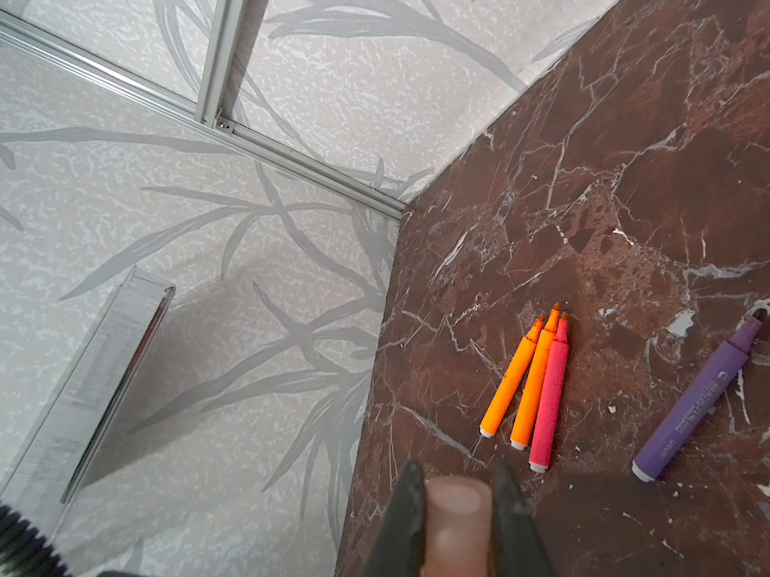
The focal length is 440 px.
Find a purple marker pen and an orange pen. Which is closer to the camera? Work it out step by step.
Purple marker pen: pixel (731, 356), depth ≈ 25.5 cm
Orange pen: pixel (511, 380), depth ≈ 41.1 cm
Compare the depths: 25.5 < 41.1
Answer: purple marker pen
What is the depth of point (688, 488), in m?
0.261
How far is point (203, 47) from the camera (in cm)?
67.3
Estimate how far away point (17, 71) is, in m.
0.664
